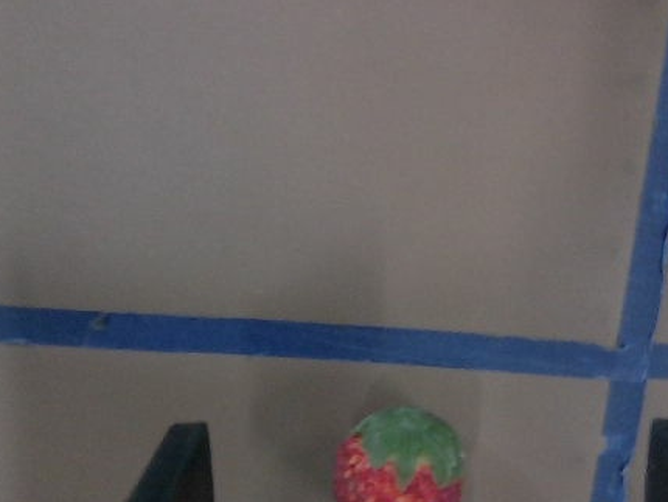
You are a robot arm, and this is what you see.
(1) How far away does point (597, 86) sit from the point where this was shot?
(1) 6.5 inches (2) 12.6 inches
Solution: 1
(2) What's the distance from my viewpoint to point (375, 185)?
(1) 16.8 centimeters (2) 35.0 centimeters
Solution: 1
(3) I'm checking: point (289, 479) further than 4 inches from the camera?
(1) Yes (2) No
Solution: 1
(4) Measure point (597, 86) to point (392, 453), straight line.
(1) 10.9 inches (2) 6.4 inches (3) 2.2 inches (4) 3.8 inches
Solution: 4
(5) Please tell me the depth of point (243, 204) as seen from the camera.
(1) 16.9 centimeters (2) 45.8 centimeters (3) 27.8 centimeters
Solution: 1
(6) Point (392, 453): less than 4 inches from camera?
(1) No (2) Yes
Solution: 1
